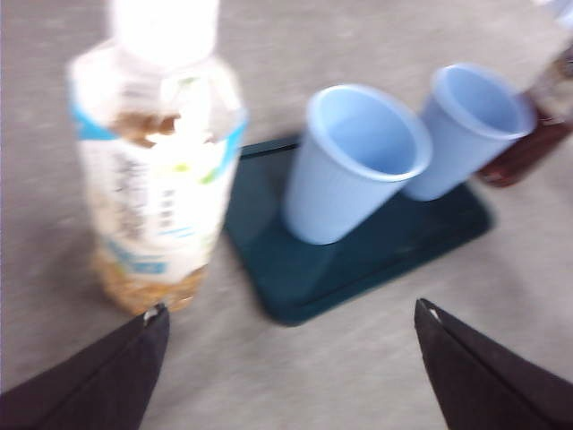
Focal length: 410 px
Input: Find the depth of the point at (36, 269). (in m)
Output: 0.27 metres.
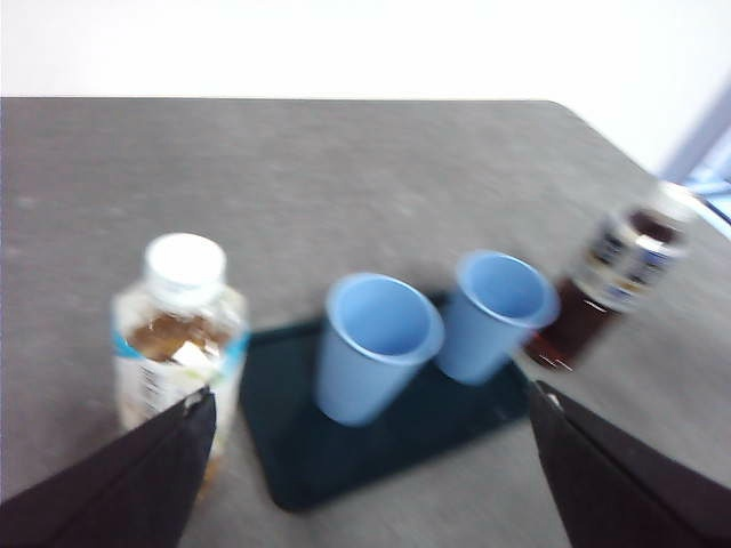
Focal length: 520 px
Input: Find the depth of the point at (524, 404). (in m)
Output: 0.49 metres.
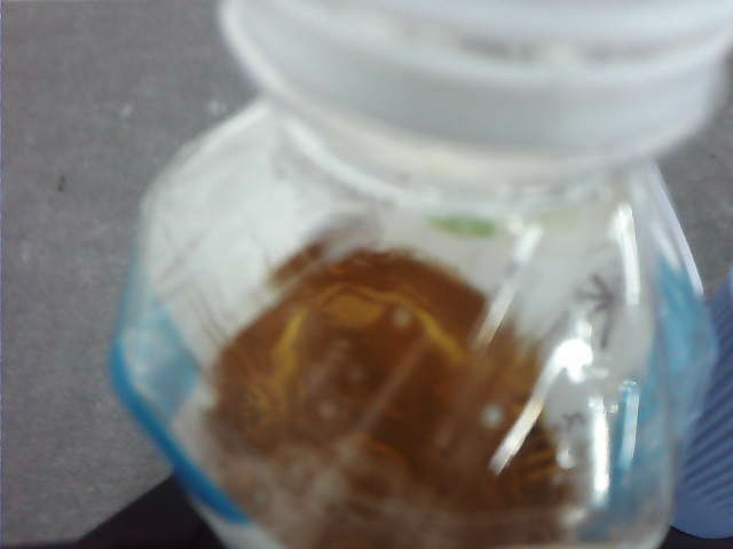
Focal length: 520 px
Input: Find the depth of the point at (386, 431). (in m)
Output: 0.16 metres.
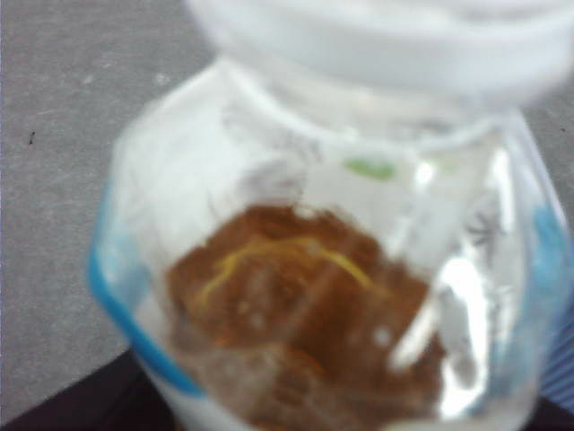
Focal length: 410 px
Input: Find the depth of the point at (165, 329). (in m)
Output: 0.22 metres.
